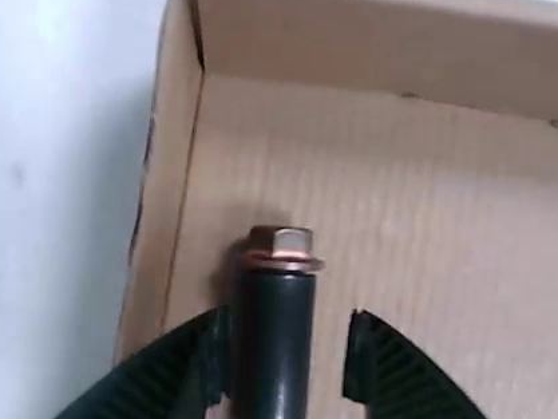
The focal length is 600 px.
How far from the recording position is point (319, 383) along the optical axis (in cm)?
14.2

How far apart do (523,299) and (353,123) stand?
0.197 feet

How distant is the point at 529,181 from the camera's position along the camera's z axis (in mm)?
150

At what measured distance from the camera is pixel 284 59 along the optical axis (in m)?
0.133

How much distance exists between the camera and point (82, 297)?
5.64 inches

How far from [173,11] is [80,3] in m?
0.053

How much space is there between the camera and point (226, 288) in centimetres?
14.3

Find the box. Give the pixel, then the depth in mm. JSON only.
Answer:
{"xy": [436, 28], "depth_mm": 110}

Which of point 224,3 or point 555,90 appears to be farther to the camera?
point 555,90

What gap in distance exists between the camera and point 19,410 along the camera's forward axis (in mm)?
141

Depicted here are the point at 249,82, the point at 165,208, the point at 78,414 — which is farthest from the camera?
the point at 249,82

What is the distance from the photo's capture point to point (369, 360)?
0.111 metres

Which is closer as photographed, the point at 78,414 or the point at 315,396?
the point at 78,414

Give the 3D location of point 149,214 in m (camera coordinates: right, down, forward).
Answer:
(-0.024, 0.001, 0.112)

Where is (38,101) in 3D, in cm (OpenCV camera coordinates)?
(-5.8, -2.6, 14.5)

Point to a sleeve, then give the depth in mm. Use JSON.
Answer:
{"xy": [276, 364], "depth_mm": 123}

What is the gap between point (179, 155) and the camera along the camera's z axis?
0.133 metres

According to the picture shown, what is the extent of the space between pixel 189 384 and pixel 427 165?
8.0 cm
